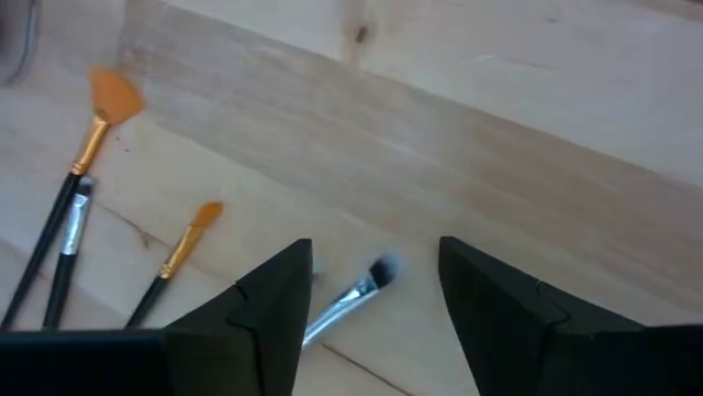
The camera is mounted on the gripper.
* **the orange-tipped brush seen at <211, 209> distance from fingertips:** 7 centimetres.
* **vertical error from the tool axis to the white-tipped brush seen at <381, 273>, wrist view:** Down 1 centimetre.
